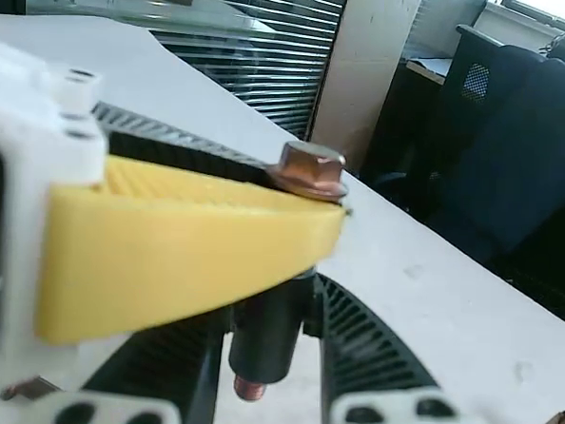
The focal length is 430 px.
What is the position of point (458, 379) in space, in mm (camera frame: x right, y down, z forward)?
(136, 129, 332)

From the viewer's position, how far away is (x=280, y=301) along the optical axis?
0.383 feet

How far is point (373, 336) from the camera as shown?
0.317 feet

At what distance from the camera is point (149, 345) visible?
94 mm

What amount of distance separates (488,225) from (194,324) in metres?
0.568

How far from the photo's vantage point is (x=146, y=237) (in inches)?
2.51

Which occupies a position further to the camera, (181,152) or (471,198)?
(471,198)

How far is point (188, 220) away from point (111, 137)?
0.040m

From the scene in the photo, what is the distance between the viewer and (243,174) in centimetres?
10.8

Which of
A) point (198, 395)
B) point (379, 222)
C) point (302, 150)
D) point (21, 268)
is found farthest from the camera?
point (379, 222)

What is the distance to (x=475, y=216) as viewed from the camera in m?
0.591

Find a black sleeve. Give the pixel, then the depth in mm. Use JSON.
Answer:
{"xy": [268, 333], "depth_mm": 121}

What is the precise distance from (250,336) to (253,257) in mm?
50

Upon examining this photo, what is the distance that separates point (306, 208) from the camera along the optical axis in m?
0.093

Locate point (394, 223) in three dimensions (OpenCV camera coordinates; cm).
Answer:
(13.7, 1.5, 52.4)

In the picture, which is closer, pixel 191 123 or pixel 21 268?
pixel 21 268

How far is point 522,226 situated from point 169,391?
60.5cm

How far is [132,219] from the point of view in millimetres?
62
